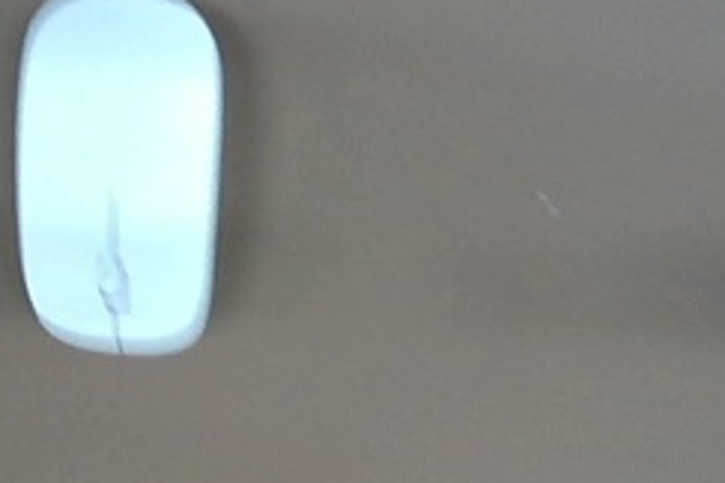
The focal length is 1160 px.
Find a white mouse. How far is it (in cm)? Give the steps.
Pixel: (120, 73)
Opposite edges: (16, 164), (219, 172)
Size in pixels = √((219 − 16)² + (172 − 164)²) = 203 px
Actual size ≈ 6.0 cm
Distance = focal length × actual size / size in pixels = 1160 × 6.0 / 203 = 34.3 cm
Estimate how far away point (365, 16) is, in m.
0.334
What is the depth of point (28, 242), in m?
0.352
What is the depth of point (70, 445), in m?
0.390
